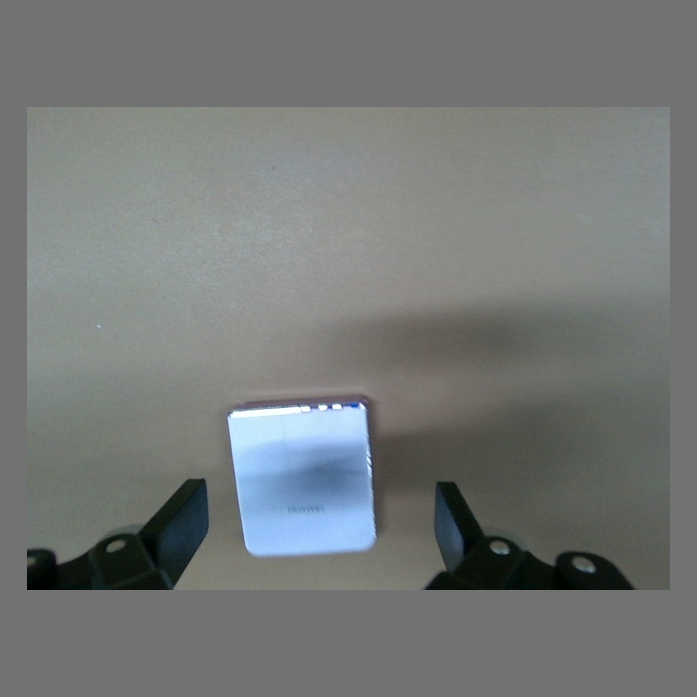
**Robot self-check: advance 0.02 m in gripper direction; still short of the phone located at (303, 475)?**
yes

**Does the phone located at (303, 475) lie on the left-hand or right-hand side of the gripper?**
left

